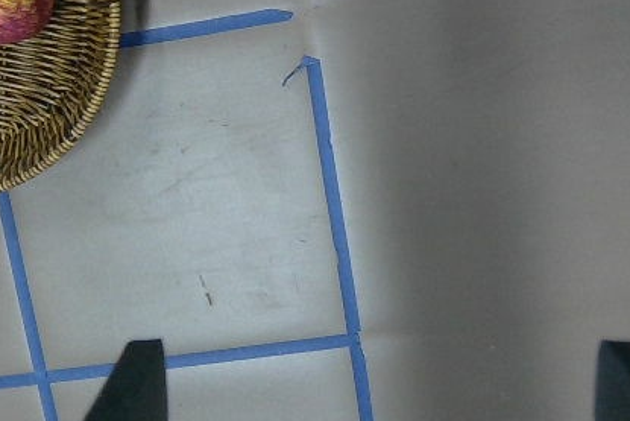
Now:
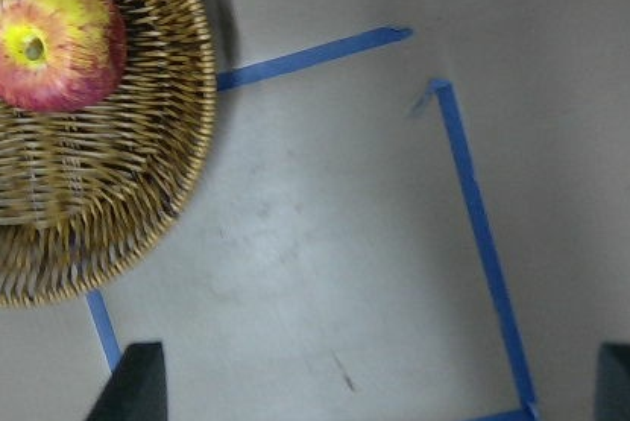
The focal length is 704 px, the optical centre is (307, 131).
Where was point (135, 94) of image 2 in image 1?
[58, 41]
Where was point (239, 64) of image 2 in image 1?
[147, 26]
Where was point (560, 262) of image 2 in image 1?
[391, 218]
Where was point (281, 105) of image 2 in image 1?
[178, 63]
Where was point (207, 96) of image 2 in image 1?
[111, 46]
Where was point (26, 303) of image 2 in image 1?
out of view
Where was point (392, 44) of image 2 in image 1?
[273, 24]
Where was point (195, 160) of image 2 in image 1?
[95, 97]
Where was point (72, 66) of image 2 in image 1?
out of view
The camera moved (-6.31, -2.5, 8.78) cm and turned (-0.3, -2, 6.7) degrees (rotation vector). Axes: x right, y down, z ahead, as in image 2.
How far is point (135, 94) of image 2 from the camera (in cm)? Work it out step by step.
In image 1: (58, 41)
Lens distortion: small
Without the rotation = (58, 41) rotated by (0.3, 2, -6.7) degrees = (76, 66)
Parallax in x = 76 - 135 = -59 px
Pixels from centre = 76 - 307 = -231 px
Depth = (focal length × move right - pixels from centre × move ahead) / parallax = (704 × (-6.31) - (-231) × 8.78) / (-59) = (-4442.24 - (-2028.18)) / (-59) = -2414.06 / (-59) = 40.9 cm
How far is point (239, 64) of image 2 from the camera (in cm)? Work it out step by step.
In image 1: (147, 26)
Lens distortion: small
Without the rotation = (147, 26) rotated by (0.3, 2, -6.7) degrees = (161, 41)
Parallax in x = 161 - 239 = -78 px
Pixels from centre = 161 - 307 = -146 px
Depth = (focal length × move right - pixels from centre × move ahead) / parallax = (704 × (-6.31) - (-146) × 8.78) / (-78) = (-4442.24 - (-1281.88)) / (-78) = -3160.36 / (-78) = 40.5 cm
